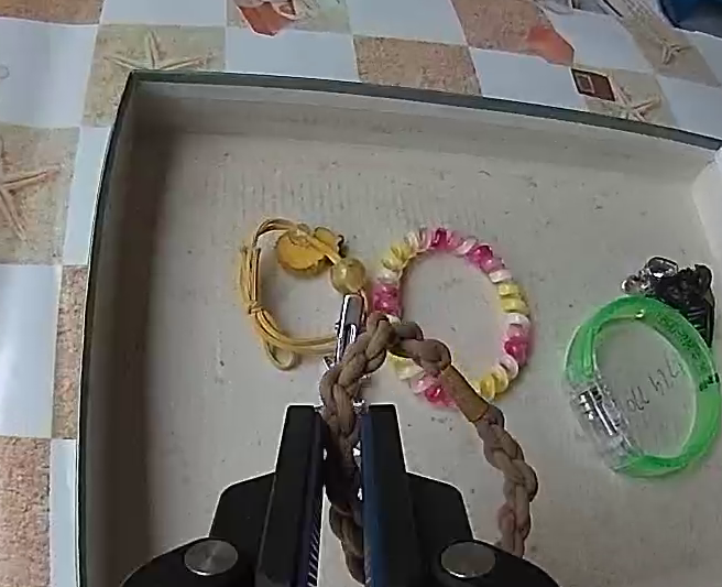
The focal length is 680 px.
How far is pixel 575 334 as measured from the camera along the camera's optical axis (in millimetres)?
272

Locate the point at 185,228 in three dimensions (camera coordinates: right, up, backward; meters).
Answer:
(-0.067, 0.024, -0.253)

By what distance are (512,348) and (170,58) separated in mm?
199

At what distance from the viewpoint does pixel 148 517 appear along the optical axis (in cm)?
20.5

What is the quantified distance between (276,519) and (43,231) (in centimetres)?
19.6

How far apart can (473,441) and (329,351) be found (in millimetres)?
62

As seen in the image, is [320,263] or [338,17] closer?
[320,263]

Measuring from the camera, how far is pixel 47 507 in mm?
199

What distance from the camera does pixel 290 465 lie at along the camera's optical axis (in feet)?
0.335

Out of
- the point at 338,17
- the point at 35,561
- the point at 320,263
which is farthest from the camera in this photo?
the point at 338,17

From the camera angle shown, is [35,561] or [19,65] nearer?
[35,561]

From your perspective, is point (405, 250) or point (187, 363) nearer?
point (187, 363)

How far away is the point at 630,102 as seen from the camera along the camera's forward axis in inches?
14.03

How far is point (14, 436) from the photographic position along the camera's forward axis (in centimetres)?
20.6

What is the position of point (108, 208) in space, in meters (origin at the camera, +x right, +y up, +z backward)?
(-0.087, 0.028, -0.220)

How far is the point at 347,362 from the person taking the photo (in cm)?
13.3

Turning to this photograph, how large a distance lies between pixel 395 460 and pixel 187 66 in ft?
0.801

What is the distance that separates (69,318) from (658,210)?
0.277 metres

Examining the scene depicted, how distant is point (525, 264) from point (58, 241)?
0.622ft

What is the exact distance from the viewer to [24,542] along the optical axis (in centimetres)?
19.1

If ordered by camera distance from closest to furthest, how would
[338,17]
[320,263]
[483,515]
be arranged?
[483,515] → [320,263] → [338,17]

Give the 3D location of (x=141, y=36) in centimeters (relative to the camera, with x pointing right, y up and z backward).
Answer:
(-10.5, 12.2, -29.6)

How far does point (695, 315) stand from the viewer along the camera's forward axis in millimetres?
275
